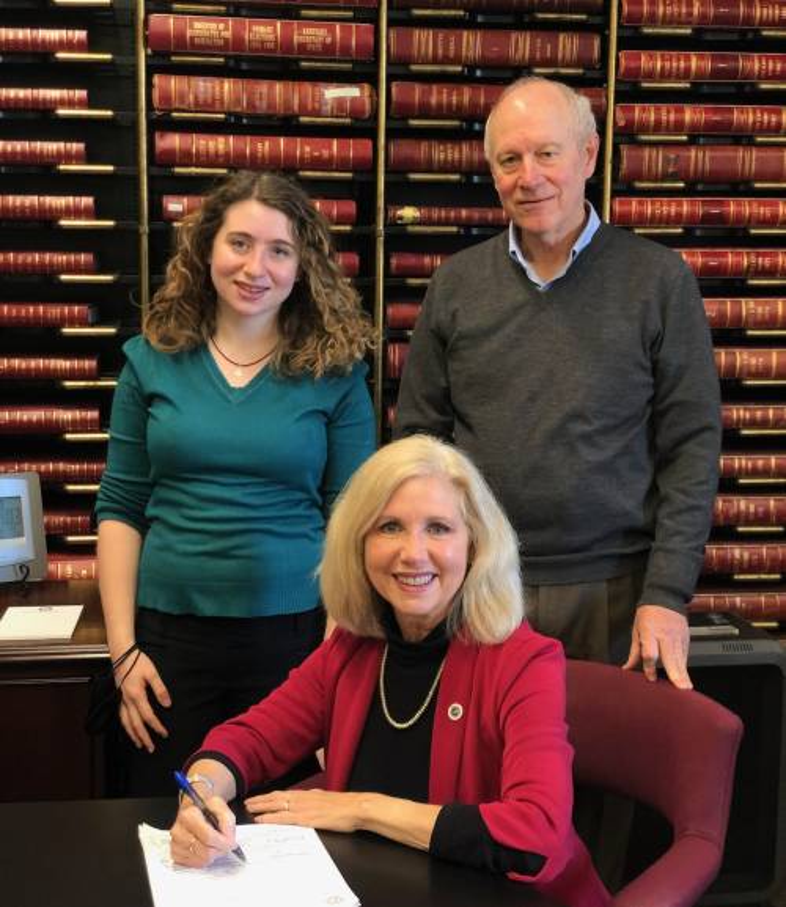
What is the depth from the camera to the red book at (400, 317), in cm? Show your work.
Edge pixels: (385, 313), (419, 313)
Physical size parallel to the image plane ≈ 12.9 cm
Size in pixels = 419 − 385 = 34 px
Focal length ≈ 1200 px
Distance from the camera = focal length × physical size / size in pixels = 1200 × 12.9 / 34 = 455.3 cm
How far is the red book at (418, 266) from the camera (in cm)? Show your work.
Edge pixels: (390, 255), (448, 257)
Physical size parallel to the image plane ≈ 21.9 cm
Size in pixels = √((448 − 390)² + (257 − 255)²) = 58 px
Distance from the camera = focal length × physical size / size in pixels = 1200 × 21.9 / 58 = 453.1 cm
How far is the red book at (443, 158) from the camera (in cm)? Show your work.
Edge pixels: (387, 156), (484, 157)
Physical size parallel to the image plane ≈ 36.4 cm
Size in pixels = √((484 − 387)² + (157 − 156)²) = 97 px
Distance from the camera = focal length × physical size / size in pixels = 1200 × 36.4 / 97 = 450.3 cm
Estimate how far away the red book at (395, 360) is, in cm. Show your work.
Edge pixels: (398, 342), (392, 378)
Physical size parallel to the image plane ≈ 14.1 cm
Size in pixels = √((398 − 392)² + (378 − 342)²) = 36 px
Distance from the camera = focal length × physical size / size in pixels = 1200 × 14.1 / 36 = 470.0 cm
